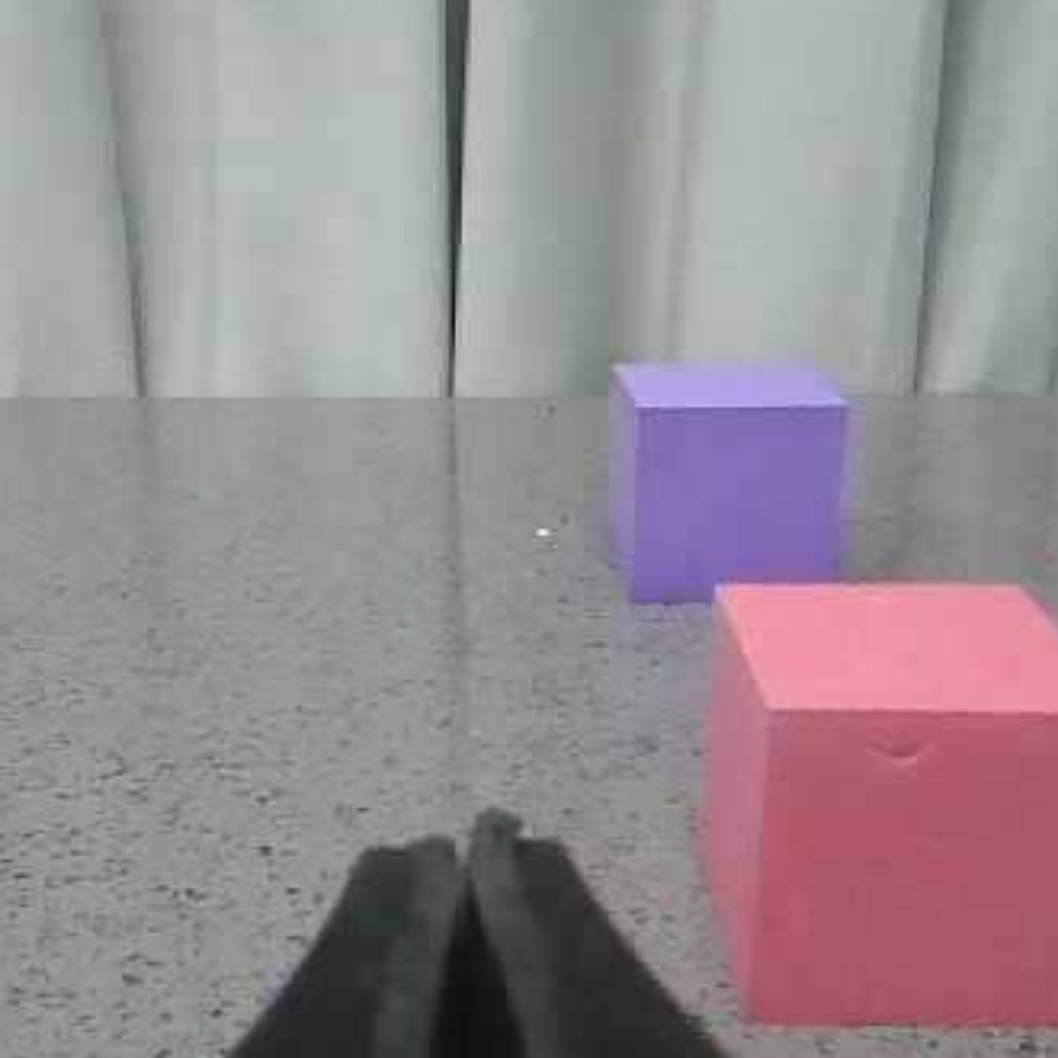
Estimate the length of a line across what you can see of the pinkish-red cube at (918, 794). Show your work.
Real size ≈ 8.0 cm
Endpoints: (918, 585), (918, 1021)
Size in the image = 1021 - 585 = 436 px
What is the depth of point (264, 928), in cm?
30.3
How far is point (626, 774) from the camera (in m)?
0.361
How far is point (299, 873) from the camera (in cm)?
32.2
